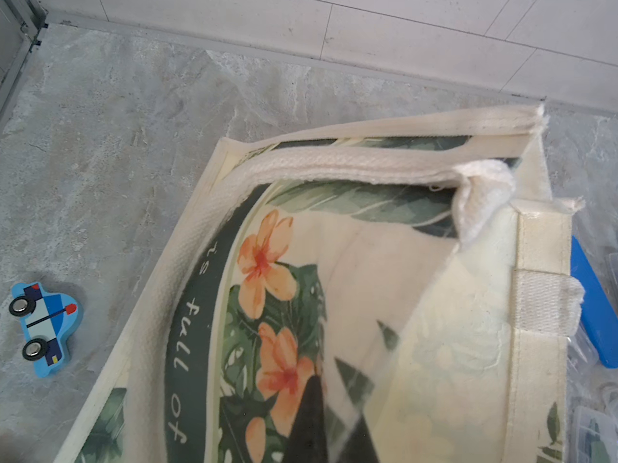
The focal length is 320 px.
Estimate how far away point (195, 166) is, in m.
0.382
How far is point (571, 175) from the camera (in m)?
0.510
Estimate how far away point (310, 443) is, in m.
0.067
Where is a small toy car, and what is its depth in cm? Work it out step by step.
Position in the image: (46, 312)
Opposite edges: (36, 282), (61, 366)
Apparent size = √((61 - 36)² + (366 - 282)²) = 88 px
Physical size ≈ 7.5 cm
Distance = focal length × physical size / apparent size = 320 × 7.5 / 88 = 27.3 cm
